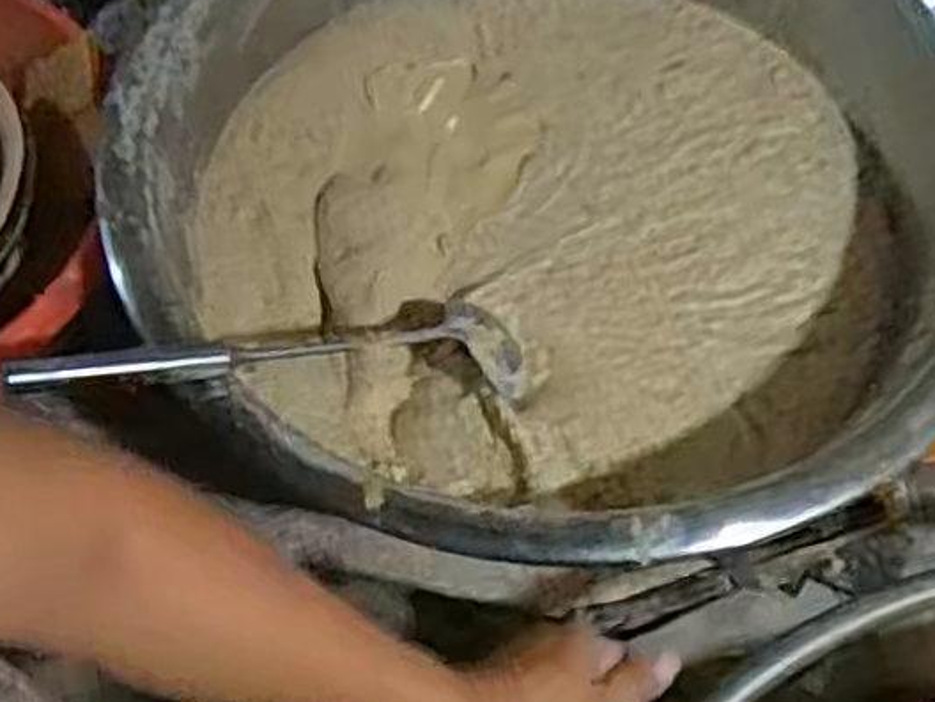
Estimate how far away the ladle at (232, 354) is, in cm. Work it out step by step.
Endpoints: (2, 367), (530, 380)
True size ≈ 32.9 cm
Apparent size = √((530 - 2)² + (380 - 367)²) = 528 px
Focal length ≈ 1120 px
Distance from the camera = focal length · true size / apparent size = 1120 · 32.9 / 528 = 69.8 cm
